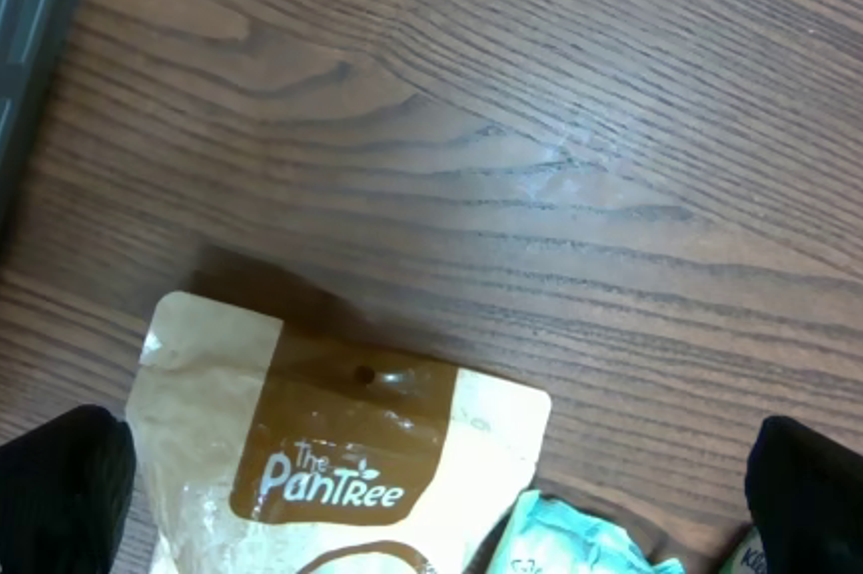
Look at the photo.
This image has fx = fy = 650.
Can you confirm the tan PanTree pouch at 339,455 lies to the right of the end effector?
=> no
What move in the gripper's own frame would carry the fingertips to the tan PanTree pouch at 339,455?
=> left 3.2 cm, down 10.2 cm and forward 9.5 cm
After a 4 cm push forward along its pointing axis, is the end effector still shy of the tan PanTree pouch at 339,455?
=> yes
